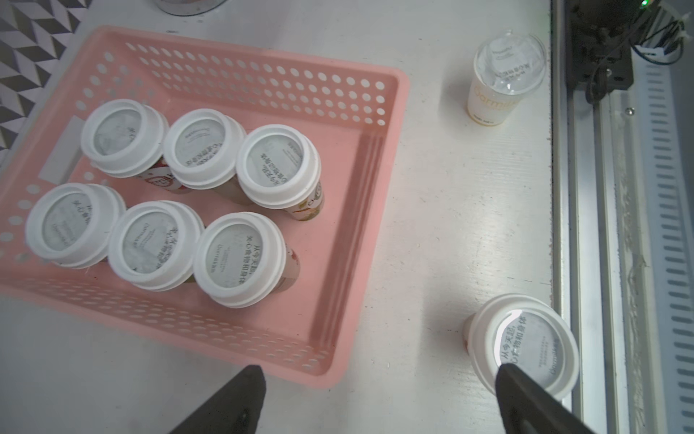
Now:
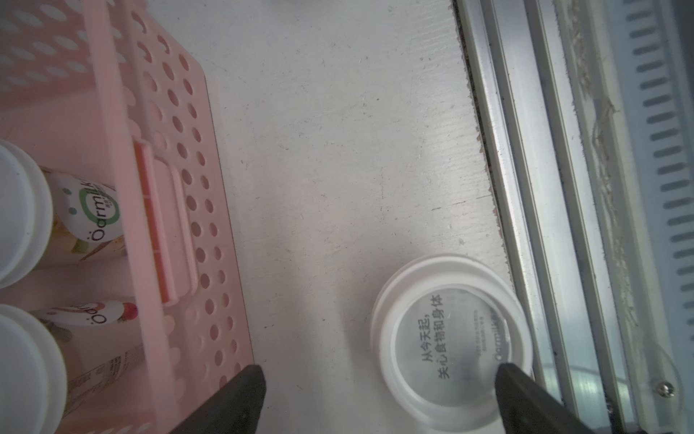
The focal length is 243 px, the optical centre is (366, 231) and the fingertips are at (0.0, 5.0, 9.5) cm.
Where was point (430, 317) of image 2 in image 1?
[515, 329]
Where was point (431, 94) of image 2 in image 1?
[526, 208]
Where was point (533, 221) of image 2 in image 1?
[576, 316]
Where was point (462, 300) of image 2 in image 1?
[538, 326]
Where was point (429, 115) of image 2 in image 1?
[521, 219]
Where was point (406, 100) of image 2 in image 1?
[508, 204]
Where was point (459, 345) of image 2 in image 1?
[528, 354]
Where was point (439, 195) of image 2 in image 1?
[515, 270]
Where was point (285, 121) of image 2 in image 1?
[429, 186]
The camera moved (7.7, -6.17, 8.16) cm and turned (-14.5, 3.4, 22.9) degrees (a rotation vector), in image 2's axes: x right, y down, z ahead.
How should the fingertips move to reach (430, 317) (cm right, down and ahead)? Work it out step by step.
Match in image 1: (515, 329)
Lens distortion: small
Corrected for the turn = (515, 329) rotated by (14.5, -3.4, -22.9) degrees = (504, 205)
Shift in y = 205 - 317 = -112 px
Pixels from centre = 205 - 231 = -26 px
Depth = (focal length * move down - pixels from centre * move ahead) / shift = (243 * (-6.17) - (-26) * 8.16) / (-112) = (-1499.31 - (-212.16)) / (-112) = -1287.15 / (-112) = 11.5 cm
Right of the camera ~ 3.0 cm
Down from the camera ~ 3.8 cm
Offset = (right, down, depth) - fingertips = (3.0, 3.8, 11.5) - (0.0, 5.0, 9.5) = (3.0, -1.2, 2.0) cm
Between the fingers? no
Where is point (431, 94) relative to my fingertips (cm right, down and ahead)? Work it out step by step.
Match in image 1: (526, 208)
Lens distortion: small
Corrected for the turn = (526, 208) rotated by (14.5, -3.4, -22.9) degrees = (485, 84)
Shift in x = 485 - 431 = 54 px
Pixels from centre = 485 - 366 = 119 px
Depth = (focal length * move right - pixels from centre * move ahead) / shift = (243 * 7.7 - 119 * 8.16) / 54 = (1871.1 - 971.04) / 54 = 900.06 / 54 = 16.7 cm
Right of the camera ~ 4.4 cm
Down from the camera ~ -8.9 cm
Offset = (right, down, depth) - fingertips = (4.4, -8.9, 16.7) - (0.0, 5.0, 9.5) = (4.4, -13.9, 7.2) cm
Between the fingers? no
